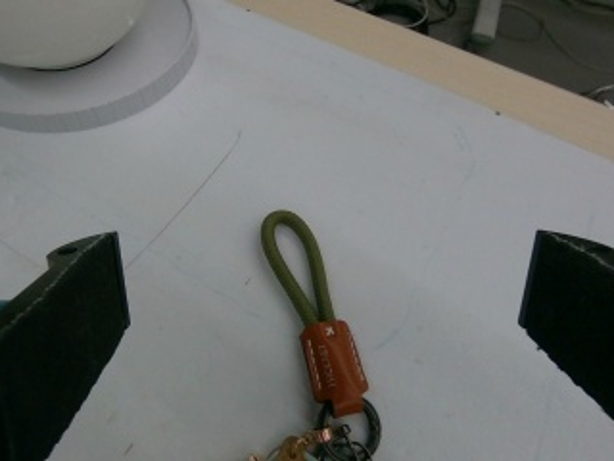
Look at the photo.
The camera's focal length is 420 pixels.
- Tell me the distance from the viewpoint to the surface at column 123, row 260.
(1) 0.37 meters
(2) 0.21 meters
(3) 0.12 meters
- 2
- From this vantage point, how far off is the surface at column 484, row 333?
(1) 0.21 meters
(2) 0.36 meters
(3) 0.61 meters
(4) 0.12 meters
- 1
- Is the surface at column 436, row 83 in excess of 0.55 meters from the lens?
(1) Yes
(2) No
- 2
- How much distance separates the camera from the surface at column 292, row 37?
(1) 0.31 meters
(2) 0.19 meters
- 1
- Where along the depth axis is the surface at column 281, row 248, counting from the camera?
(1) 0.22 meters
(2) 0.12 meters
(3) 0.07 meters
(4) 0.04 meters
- 1
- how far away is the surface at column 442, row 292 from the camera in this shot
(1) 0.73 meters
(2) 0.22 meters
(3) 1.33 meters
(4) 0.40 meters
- 2
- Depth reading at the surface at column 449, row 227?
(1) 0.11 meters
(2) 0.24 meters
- 2
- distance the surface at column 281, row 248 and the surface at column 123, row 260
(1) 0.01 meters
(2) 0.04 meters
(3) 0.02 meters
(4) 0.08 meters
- 4
